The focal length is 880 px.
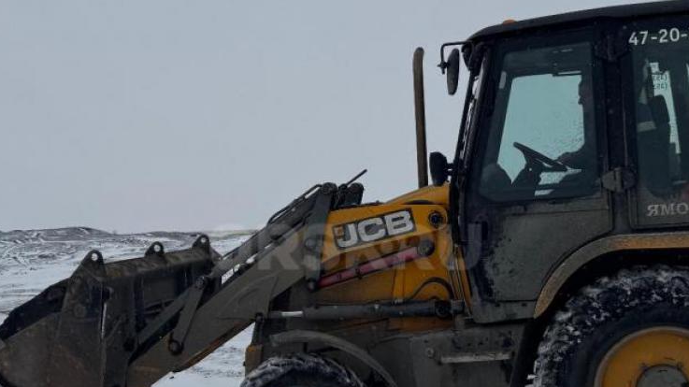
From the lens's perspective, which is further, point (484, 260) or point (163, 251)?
point (163, 251)

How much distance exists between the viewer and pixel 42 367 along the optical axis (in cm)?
521

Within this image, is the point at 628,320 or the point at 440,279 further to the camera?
the point at 440,279

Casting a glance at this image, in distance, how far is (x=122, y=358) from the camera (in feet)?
17.6

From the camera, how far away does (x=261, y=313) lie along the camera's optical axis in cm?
529

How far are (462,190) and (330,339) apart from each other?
1.11m

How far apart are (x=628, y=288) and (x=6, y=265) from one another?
2325cm

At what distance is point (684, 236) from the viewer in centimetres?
438

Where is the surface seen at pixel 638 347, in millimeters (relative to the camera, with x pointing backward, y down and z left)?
(-4269, 752, -1438)

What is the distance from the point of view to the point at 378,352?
508 cm

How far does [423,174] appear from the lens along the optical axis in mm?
5532

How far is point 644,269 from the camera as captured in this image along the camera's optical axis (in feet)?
14.6

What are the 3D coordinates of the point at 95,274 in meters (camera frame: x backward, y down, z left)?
(-5.28, 0.49, 1.49)

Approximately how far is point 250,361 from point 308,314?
490mm

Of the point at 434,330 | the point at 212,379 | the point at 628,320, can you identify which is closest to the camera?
the point at 628,320

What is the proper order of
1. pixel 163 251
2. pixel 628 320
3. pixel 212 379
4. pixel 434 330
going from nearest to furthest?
1. pixel 628 320
2. pixel 434 330
3. pixel 163 251
4. pixel 212 379

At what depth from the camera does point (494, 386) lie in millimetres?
4737

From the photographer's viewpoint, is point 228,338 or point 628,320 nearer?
point 628,320

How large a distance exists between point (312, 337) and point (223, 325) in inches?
26.3

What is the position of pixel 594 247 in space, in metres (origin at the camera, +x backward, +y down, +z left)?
(-4.44, 0.27, -1.26)

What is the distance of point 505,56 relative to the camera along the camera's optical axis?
15.6 ft

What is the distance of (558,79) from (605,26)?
0.35m

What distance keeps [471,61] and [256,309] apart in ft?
6.31
